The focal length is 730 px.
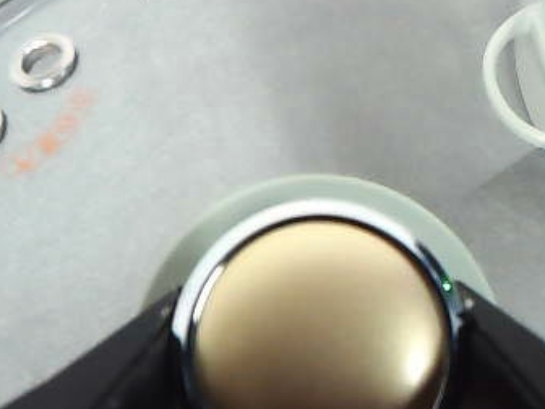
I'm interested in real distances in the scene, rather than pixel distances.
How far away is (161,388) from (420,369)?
3.8 cm

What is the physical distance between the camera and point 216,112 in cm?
44.5

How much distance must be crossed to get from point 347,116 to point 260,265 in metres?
0.339

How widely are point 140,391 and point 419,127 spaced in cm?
36.2

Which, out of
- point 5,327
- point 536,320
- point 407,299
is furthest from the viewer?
point 5,327

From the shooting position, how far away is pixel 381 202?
119 mm

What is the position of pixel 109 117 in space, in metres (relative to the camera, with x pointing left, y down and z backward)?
(0.098, -0.053, -0.451)

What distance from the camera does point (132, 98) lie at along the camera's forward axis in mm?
450

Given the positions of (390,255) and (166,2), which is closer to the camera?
(390,255)

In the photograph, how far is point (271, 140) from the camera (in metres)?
0.438

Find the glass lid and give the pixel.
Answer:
(276,46)

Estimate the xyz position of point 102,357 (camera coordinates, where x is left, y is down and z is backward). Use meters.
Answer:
(0.023, 0.021, -0.104)

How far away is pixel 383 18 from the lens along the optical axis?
42.6 cm

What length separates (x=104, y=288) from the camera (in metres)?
0.438

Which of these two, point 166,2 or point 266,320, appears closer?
point 266,320

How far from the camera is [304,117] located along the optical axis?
0.439m

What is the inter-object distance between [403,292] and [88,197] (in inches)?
14.57

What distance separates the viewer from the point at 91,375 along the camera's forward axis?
0.099 m
